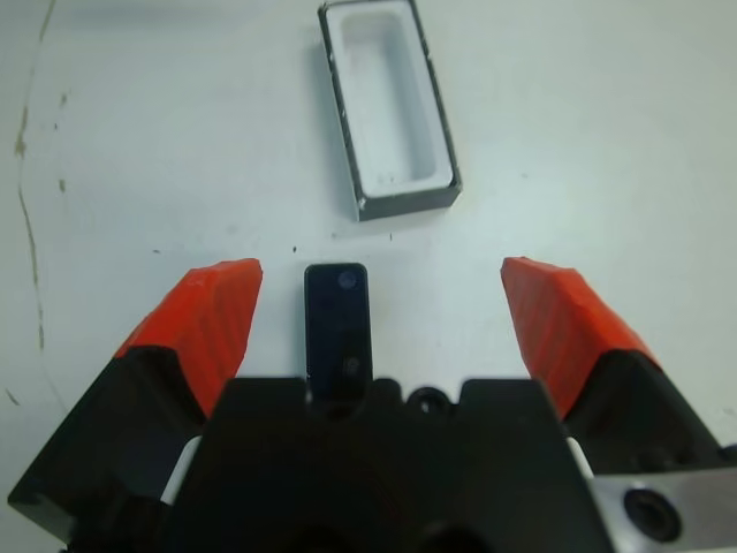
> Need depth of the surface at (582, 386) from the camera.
3.1 in
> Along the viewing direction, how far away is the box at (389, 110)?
6.8 in
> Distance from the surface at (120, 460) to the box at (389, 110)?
6.9 in
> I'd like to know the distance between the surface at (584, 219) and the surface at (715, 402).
4.3 in
